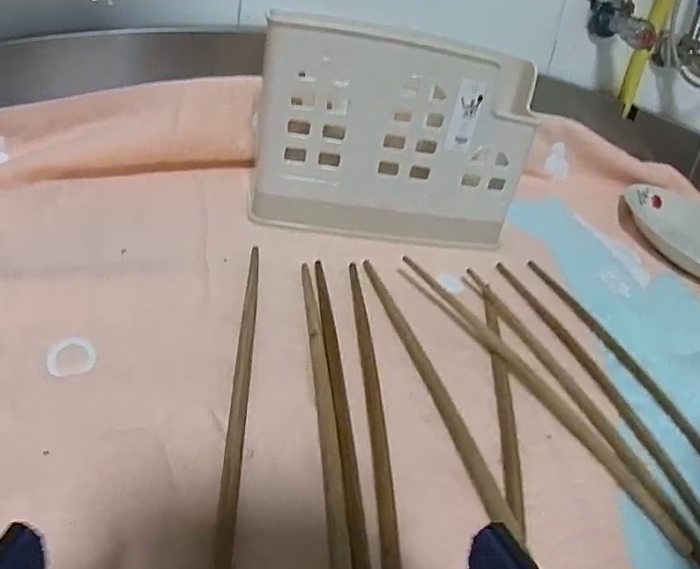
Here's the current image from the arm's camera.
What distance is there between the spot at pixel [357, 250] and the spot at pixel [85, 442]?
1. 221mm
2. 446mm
1
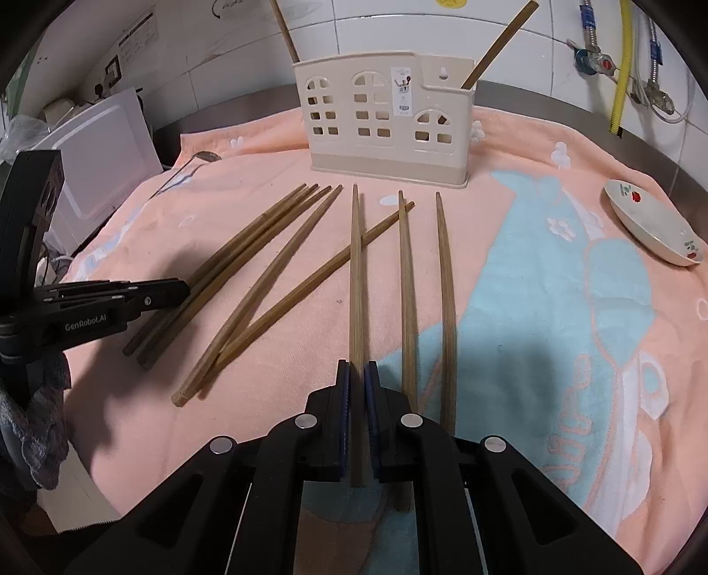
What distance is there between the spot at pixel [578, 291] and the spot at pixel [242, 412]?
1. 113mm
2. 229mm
2
